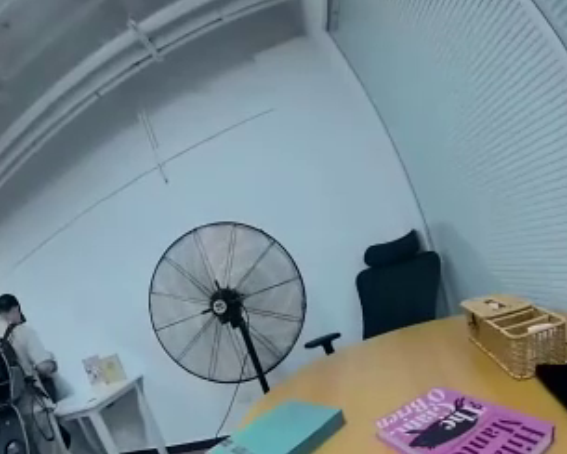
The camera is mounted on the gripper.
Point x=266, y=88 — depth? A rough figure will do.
around 1.9 m

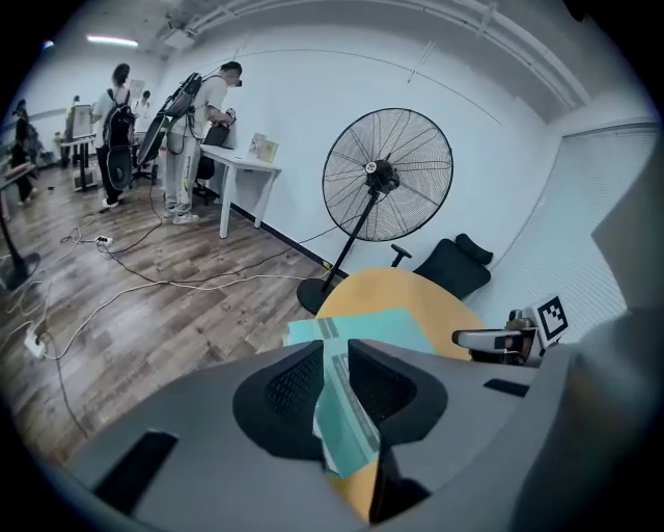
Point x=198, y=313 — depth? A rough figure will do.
around 0.7 m

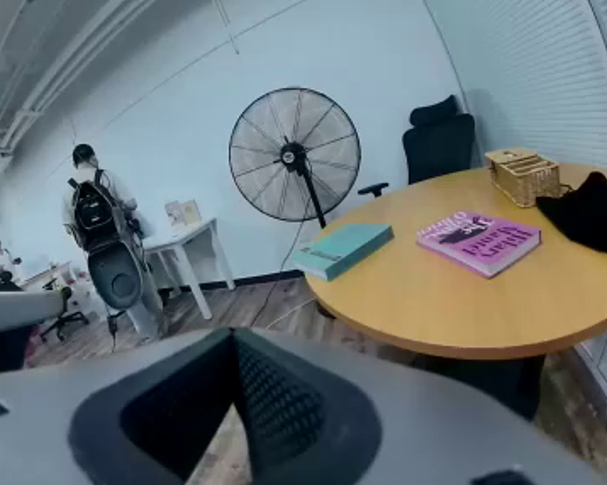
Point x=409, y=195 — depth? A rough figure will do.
around 1.0 m

